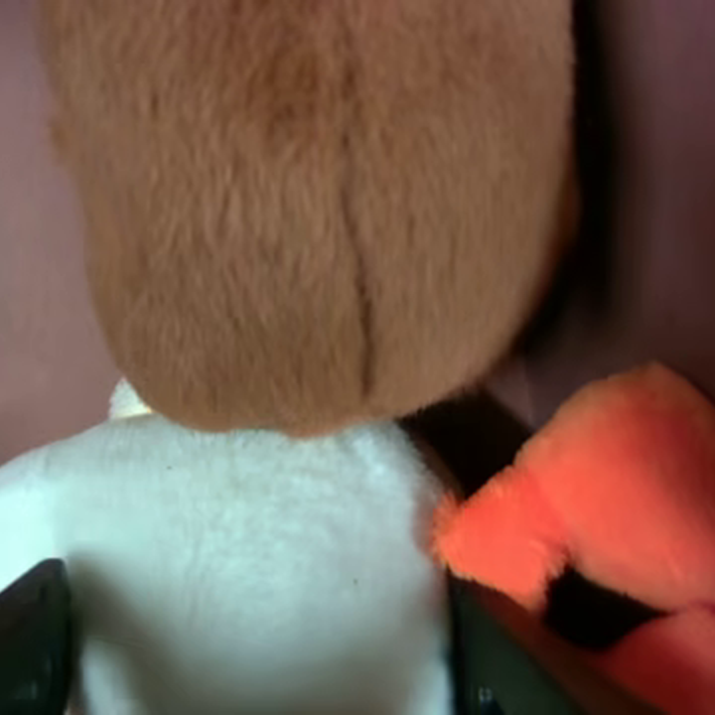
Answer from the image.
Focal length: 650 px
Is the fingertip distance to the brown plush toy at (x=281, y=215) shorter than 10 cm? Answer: Yep
